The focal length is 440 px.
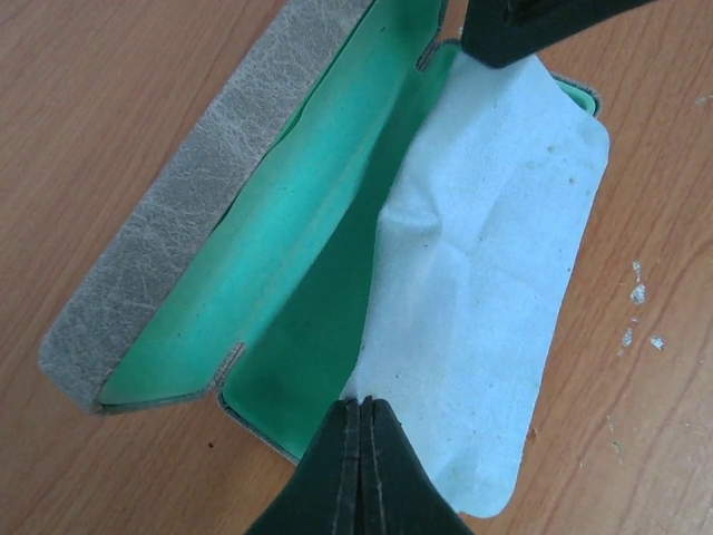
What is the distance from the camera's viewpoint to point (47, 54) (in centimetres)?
21.8

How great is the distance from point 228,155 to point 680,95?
0.580 ft

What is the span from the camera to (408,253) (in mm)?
135

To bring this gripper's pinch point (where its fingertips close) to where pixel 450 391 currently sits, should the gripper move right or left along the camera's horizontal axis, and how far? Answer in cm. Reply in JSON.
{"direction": "right", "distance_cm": 2.9}

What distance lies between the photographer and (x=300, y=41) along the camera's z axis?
0.10 m

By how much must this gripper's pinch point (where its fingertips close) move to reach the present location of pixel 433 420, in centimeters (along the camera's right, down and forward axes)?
(2.4, 1.2, 3.8)

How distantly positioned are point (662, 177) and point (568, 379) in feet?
0.27

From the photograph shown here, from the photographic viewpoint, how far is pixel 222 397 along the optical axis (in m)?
0.15

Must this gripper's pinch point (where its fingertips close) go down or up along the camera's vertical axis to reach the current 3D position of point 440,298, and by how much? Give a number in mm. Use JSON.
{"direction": "up", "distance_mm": 25}

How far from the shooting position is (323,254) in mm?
159

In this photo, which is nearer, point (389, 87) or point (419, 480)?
point (419, 480)

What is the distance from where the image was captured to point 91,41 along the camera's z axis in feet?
0.71

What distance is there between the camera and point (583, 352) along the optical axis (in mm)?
146

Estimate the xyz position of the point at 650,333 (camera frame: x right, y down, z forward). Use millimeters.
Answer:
(100, 22, 145)

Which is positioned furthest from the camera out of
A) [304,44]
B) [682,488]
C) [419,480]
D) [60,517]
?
[60,517]

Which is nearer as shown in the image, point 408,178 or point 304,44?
point 304,44

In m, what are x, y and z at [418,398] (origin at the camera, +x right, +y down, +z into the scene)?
(0.020, 0.040, 0.133)

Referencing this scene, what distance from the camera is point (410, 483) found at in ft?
0.20

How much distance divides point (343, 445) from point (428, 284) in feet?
0.25

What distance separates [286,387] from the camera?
15.0cm

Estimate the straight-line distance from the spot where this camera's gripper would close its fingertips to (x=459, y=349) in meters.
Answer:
0.06

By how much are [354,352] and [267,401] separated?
0.03 m

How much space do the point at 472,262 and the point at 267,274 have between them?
69 mm

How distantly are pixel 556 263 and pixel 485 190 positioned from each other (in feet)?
0.12

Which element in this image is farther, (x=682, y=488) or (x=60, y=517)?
(x=60, y=517)

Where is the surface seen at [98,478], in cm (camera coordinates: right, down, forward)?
(-9.2, 7.6, 15.6)

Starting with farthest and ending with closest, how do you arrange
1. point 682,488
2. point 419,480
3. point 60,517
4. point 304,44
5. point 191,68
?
point 191,68
point 60,517
point 682,488
point 304,44
point 419,480
